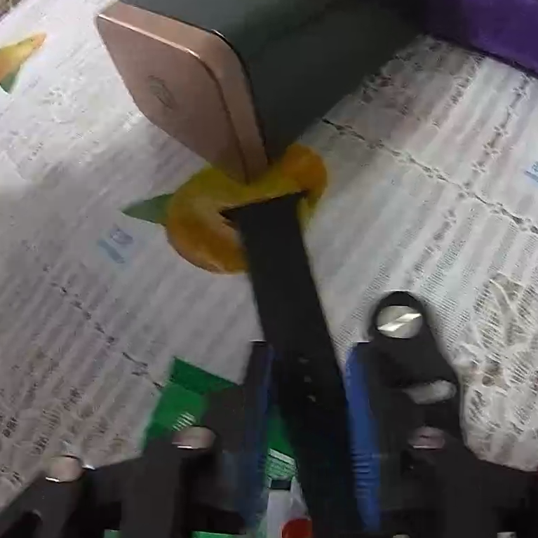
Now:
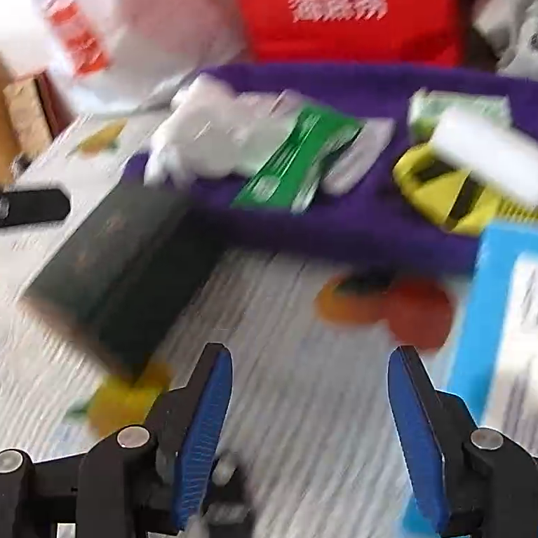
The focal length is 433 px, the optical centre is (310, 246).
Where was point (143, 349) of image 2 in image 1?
[289, 125]
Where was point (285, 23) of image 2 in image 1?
out of view
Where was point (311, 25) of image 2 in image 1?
out of view
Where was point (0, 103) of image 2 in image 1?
out of view
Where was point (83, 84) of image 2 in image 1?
out of view
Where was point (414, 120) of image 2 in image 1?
out of view
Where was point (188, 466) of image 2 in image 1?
on the gripper
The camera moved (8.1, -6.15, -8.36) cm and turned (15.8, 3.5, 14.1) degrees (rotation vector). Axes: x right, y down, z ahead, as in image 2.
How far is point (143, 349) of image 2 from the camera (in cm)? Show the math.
Match in image 1: (289, 125)
Lens distortion: too large to triangulate
Depth by eye ≈ 24.7 cm
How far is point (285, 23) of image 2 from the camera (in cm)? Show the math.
Match in image 1: out of view, so can't triangulate
Depth by eye ≈ 41.0 cm
